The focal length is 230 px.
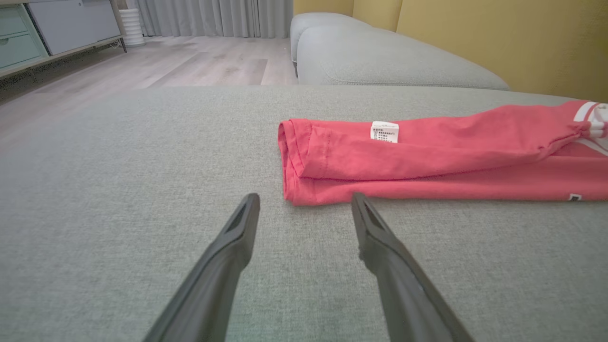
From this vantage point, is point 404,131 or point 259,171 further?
point 404,131

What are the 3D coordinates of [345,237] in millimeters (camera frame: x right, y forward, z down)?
(28, 158, 38)

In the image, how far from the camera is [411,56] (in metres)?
0.68

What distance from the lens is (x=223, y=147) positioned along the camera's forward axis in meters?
0.23

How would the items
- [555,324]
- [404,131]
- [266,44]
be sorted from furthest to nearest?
1. [266,44]
2. [404,131]
3. [555,324]

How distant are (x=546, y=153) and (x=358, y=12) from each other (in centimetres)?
248.6

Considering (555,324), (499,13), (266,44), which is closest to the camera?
(555,324)

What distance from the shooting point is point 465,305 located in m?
0.13

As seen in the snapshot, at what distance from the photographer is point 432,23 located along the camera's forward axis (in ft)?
3.49

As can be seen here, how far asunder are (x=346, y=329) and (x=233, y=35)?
147.95 inches

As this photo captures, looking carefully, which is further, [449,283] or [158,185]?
[158,185]

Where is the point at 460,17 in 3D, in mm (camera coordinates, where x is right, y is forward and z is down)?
(620, 887, -658)

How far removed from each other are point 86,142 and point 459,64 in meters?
0.88

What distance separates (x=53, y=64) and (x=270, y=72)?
76.60 inches

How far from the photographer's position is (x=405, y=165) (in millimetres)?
183

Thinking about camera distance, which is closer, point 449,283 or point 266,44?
point 449,283

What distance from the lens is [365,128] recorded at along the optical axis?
22.4 cm

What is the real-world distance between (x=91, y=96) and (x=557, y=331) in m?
1.92

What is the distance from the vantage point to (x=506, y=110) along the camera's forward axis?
237 millimetres

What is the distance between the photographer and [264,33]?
3.09 meters

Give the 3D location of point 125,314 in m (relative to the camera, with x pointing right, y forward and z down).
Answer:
(-0.098, 0.123, 0.073)

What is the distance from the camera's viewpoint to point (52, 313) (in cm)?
12.0
